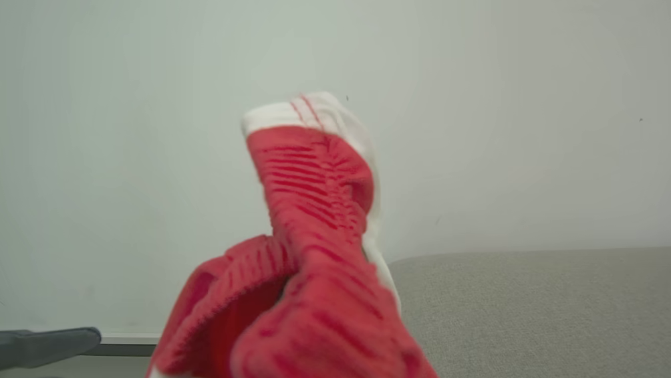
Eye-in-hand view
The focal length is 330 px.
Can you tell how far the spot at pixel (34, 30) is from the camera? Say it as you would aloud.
Fifty-nine centimetres.

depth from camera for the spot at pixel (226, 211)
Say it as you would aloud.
Sixty-seven centimetres.

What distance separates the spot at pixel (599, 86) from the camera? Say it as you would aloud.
Fifty-eight centimetres.

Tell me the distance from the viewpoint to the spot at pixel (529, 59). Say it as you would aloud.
Fifty-seven centimetres.

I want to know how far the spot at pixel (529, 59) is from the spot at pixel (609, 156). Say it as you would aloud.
Twenty-five centimetres.

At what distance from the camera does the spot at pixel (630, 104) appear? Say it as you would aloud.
Fifty-eight centimetres.

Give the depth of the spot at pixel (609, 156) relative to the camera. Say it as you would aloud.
Sixty-one centimetres.

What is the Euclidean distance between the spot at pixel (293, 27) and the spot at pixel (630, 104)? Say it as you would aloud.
Sixty-two centimetres.

